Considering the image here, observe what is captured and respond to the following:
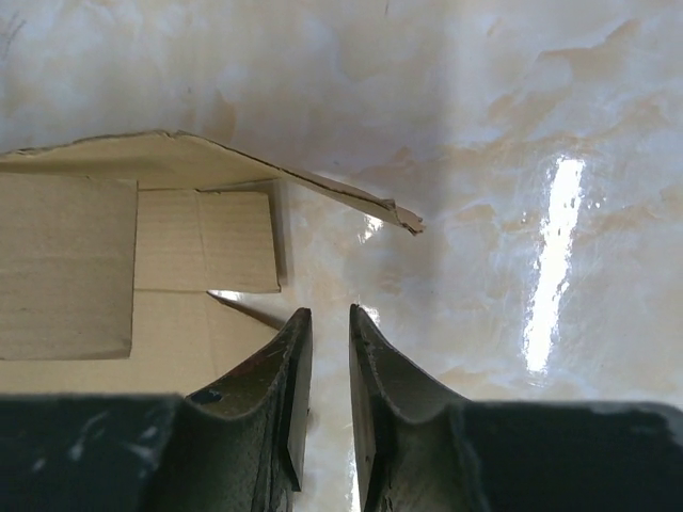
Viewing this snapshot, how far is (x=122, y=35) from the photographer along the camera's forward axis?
17.8 cm

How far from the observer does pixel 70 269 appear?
0.098m

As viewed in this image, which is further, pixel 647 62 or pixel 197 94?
pixel 197 94

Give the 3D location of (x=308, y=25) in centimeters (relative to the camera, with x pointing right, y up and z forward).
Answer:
(-1.2, 8.9, 15.7)

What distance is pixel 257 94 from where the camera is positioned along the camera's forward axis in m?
0.169

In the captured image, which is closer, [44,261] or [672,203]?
[44,261]

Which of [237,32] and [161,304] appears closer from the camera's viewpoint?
[237,32]

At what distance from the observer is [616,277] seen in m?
0.151

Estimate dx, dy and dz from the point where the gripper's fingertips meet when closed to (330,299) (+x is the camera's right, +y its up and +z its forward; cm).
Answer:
(-0.1, 0.3, 3.4)

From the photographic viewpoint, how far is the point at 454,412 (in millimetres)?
34

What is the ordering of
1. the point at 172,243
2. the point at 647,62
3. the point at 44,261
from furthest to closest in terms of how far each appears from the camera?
the point at 172,243, the point at 647,62, the point at 44,261

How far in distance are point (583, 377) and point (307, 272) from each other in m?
0.119

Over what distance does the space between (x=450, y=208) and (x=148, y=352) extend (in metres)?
0.168

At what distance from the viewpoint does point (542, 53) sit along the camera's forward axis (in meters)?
0.139

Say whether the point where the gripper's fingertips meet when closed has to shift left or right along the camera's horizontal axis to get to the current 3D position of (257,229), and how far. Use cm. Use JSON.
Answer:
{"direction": "left", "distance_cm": 3.3}

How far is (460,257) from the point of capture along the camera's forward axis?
0.164 meters

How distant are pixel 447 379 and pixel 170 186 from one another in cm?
14.5

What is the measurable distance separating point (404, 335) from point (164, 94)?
0.147 m

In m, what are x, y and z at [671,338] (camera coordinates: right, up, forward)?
(0.121, -0.029, 0.151)

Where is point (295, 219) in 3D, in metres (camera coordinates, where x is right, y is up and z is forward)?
(-0.020, 0.017, 0.178)

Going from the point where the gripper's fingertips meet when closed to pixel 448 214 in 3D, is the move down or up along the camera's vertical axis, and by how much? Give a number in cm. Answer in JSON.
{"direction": "up", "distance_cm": 3.7}

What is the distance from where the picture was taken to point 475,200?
157 mm

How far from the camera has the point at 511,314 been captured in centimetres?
16.4

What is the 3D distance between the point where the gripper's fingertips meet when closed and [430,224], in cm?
5.3

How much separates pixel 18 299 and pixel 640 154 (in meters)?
0.188

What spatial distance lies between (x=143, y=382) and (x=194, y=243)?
88 millimetres

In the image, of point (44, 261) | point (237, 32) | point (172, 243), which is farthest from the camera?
point (172, 243)
